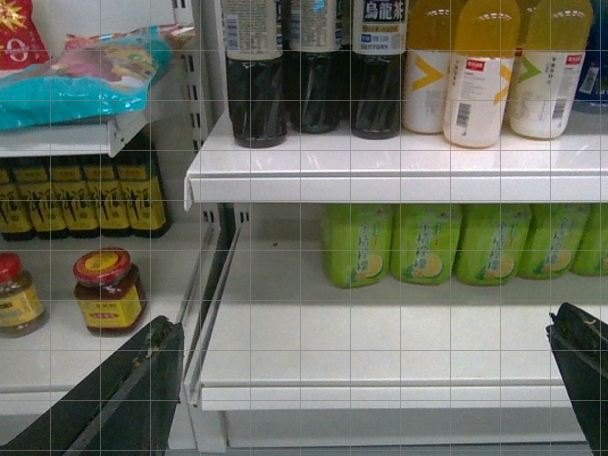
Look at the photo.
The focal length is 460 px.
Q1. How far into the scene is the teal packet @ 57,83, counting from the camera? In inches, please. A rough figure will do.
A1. By my estimate, the teal packet @ 57,83 is 17 inches from the camera.

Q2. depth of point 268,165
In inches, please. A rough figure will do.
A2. The camera is separated from point 268,165 by 20 inches.

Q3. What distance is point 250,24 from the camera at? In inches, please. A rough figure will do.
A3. The estimated depth of point 250,24 from the camera is 19 inches.

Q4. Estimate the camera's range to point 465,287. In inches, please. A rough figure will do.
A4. Point 465,287 lies at roughly 28 inches from the camera.

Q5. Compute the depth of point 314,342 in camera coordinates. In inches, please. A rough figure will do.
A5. The estimated depth of point 314,342 from the camera is 25 inches.

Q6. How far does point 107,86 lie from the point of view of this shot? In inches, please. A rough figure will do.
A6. Point 107,86 appears at a camera distance of 17 inches.

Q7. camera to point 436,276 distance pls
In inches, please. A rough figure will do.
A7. From the lens, point 436,276 is about 28 inches away.

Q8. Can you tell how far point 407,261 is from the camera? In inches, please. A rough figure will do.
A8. The distance between the lens and point 407,261 is 28 inches.

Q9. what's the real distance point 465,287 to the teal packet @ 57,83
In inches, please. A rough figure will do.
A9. Measured point to point, point 465,287 and the teal packet @ 57,83 are 24 inches apart.

